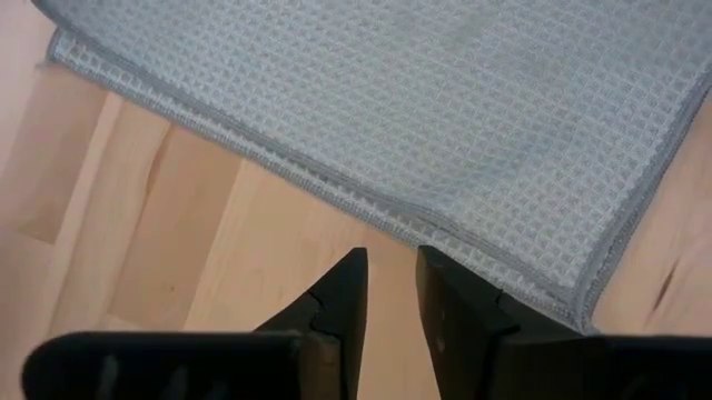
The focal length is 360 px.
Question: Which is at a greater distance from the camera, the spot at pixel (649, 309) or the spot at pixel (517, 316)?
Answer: spot at pixel (649, 309)

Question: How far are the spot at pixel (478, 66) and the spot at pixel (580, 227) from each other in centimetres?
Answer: 10.7

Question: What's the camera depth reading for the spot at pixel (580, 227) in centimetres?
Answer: 19.8

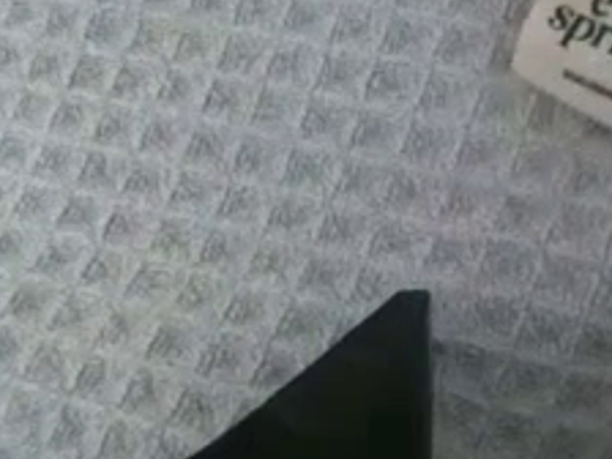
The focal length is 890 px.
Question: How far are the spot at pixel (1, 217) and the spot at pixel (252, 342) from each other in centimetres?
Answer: 4.2

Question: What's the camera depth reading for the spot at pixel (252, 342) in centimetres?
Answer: 11.8

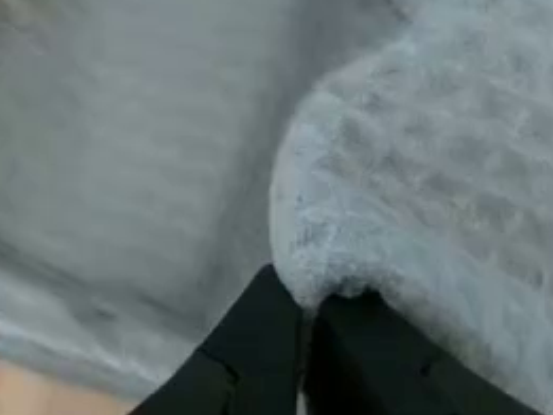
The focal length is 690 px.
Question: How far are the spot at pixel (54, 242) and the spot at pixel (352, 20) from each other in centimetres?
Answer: 8.2

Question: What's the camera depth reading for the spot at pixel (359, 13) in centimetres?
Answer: 14.7

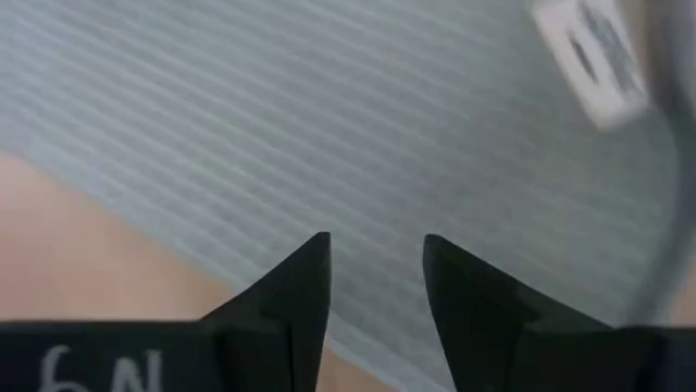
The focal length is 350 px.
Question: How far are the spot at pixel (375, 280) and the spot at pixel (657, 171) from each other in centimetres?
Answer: 9.4

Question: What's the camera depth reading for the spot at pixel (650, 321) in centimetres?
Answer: 10.6

